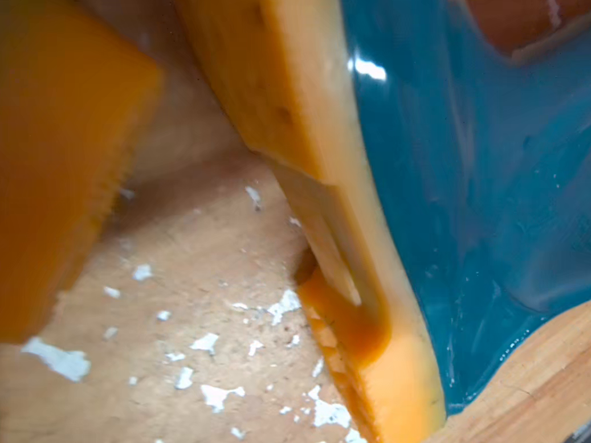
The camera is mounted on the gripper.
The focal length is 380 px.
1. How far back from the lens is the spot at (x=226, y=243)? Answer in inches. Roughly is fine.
6 inches
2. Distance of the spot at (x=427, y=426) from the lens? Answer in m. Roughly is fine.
0.13 meters
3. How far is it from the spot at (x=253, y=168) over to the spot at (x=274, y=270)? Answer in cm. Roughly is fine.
4 centimeters
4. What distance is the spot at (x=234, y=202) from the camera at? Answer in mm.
155 millimeters
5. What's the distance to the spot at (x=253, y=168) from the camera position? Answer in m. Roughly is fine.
0.15 meters
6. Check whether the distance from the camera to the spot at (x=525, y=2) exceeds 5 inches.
Yes
